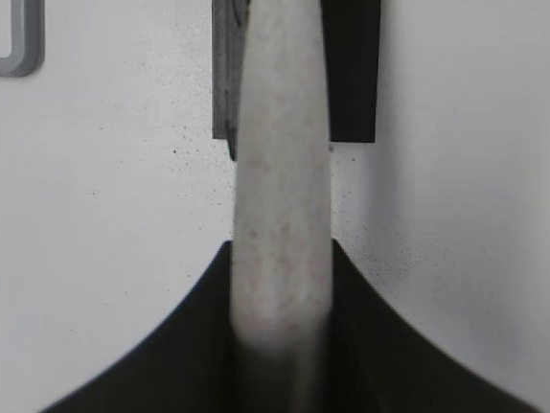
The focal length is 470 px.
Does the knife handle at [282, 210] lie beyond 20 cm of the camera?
no
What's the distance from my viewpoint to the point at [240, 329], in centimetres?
The depth is 9.0 cm.
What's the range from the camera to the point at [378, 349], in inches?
2.9 in or so.
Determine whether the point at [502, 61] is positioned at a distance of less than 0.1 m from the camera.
no
